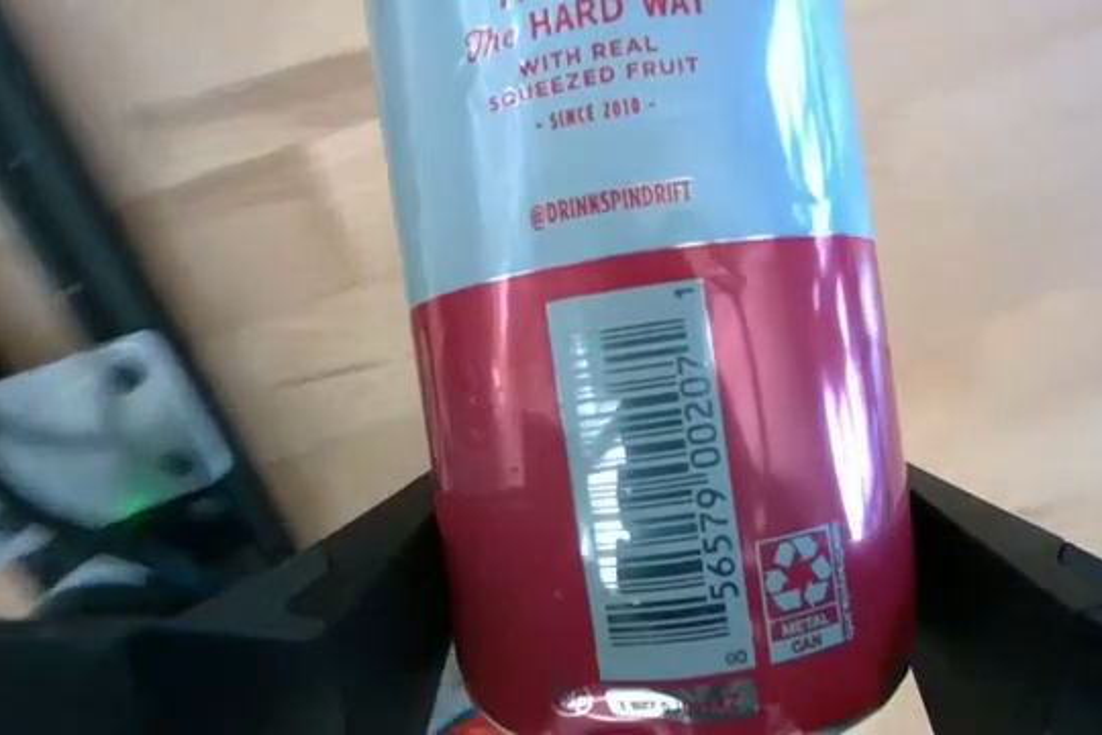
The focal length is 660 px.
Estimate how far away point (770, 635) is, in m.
0.070
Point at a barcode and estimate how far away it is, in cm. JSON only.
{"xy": [635, 364], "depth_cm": 7.0}
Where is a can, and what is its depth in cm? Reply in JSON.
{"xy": [627, 166], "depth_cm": 7.0}
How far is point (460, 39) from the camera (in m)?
0.074
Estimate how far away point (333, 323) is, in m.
0.221
